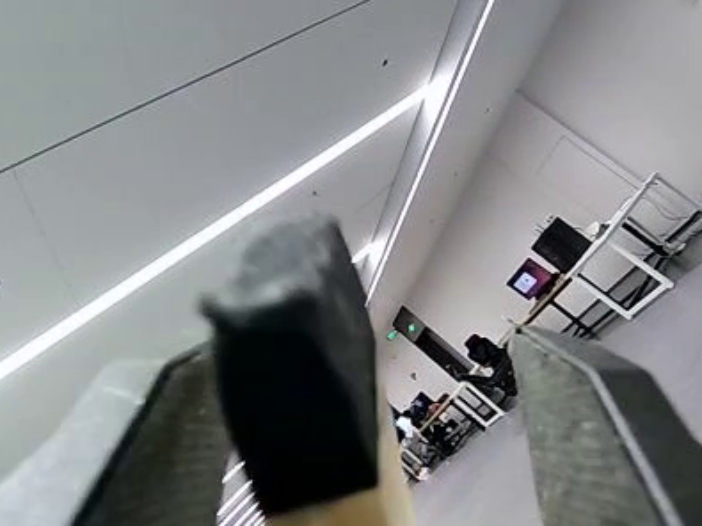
Compare the depth of the point at x=82, y=87 and the point at x=578, y=473. Which is farther?
Answer:
The point at x=82, y=87
Compare the depth of the point at x=265, y=0 and the point at x=13, y=100. Which is farther?
Answer:
The point at x=265, y=0
Compare the depth of the point at x=139, y=503 and the point at x=9, y=191. Which is farther?
Answer:
The point at x=9, y=191
Please report the distance between the lens and the point at x=596, y=491.
Answer:
About 0.2 feet
Give the 3D distance separating the point at x=596, y=491 and the point at x=82, y=87.
Answer:
About 7.8 feet
I'd like to know the distance between the point at x=9, y=191 and the point at x=265, y=0.
Answer:
About 4.2 feet
